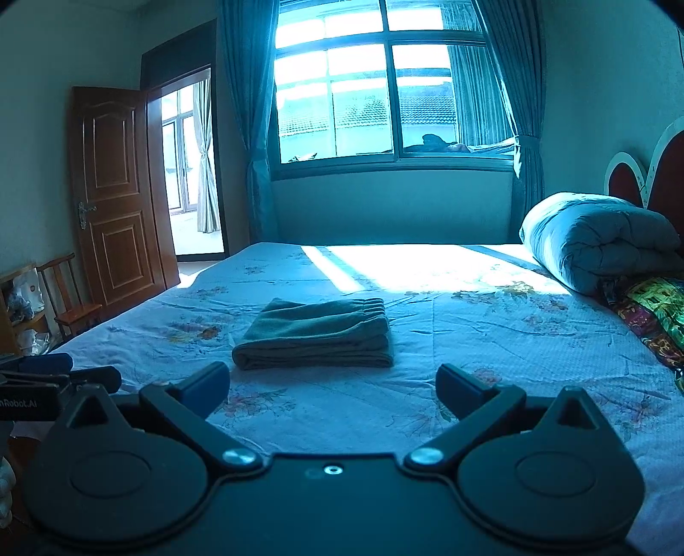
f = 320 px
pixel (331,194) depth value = 201 cm.
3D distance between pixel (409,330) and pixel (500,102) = 200 cm.
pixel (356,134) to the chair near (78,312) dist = 232 cm.
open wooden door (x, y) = (116,193)
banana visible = No.
